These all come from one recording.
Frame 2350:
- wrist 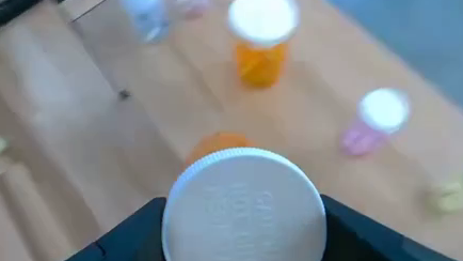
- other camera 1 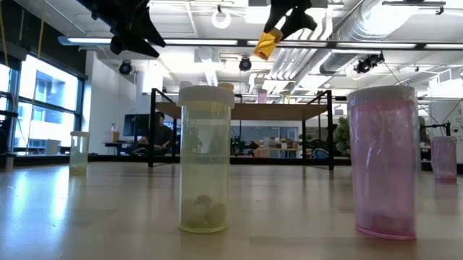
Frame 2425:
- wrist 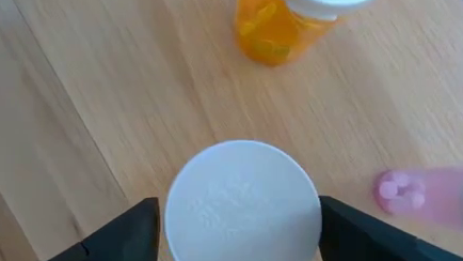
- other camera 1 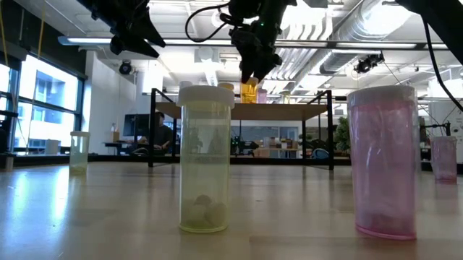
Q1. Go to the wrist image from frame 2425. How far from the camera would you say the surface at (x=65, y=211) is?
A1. Approximately 28.4 centimetres

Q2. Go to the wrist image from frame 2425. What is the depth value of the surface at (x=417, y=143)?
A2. Approximately 17.5 centimetres

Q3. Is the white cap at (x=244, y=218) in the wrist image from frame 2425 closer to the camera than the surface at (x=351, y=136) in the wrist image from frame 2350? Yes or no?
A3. Yes

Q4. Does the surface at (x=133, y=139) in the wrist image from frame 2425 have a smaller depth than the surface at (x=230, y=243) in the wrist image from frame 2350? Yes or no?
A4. No

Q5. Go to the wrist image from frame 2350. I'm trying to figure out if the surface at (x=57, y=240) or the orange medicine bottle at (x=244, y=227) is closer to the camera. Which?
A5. The orange medicine bottle at (x=244, y=227)

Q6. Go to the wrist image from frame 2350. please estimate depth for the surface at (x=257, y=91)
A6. Approximately 29.4 centimetres

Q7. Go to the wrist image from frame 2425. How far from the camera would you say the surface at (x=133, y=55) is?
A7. Approximately 16.1 centimetres

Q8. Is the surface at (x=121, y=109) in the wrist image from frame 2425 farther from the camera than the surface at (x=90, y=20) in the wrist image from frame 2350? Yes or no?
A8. No

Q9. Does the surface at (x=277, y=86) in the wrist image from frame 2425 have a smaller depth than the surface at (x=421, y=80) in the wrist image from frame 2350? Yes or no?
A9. Yes

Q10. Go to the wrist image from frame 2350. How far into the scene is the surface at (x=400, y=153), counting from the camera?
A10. Approximately 27.2 centimetres

